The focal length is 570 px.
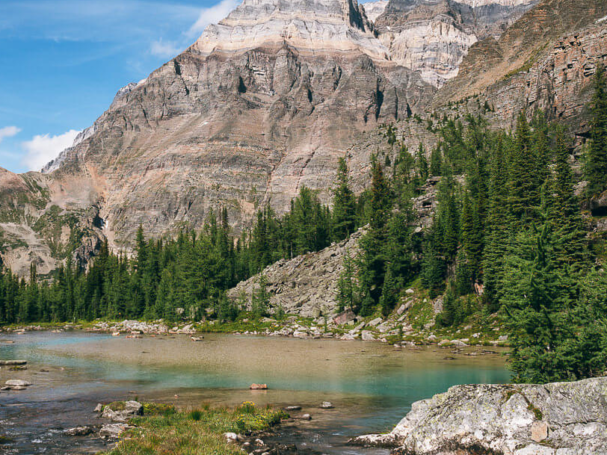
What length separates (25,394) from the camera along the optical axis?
153 ft

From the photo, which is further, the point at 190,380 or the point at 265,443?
the point at 190,380

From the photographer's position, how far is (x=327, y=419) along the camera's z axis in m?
38.8

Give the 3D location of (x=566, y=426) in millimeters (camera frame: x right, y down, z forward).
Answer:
(11436, 8731, 27828)

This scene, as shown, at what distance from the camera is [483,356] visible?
7011 centimetres

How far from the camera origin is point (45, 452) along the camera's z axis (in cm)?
2854

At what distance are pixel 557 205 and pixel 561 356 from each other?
53.5 meters

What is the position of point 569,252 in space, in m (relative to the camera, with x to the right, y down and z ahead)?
(32.42, 2.84, 75.74)

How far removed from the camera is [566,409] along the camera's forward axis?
93.2ft

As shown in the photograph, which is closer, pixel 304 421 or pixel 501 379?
pixel 304 421

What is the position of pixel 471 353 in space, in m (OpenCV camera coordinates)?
(19.52, 14.89, 72.92)

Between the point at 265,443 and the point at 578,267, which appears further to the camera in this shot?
the point at 578,267

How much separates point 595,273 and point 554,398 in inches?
916

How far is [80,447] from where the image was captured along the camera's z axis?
29.5 meters

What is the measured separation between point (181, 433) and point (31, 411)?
50.1 ft

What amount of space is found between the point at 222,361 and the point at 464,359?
27.7 metres

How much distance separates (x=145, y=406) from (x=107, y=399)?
20.2 feet

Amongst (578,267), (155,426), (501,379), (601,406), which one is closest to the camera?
(601,406)

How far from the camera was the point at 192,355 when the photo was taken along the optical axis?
3066 inches

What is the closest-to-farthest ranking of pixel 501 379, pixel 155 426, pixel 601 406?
1. pixel 601 406
2. pixel 155 426
3. pixel 501 379

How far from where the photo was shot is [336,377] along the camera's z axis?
187 ft

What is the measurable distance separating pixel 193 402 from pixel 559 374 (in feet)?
81.5

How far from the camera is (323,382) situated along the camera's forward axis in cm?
5448
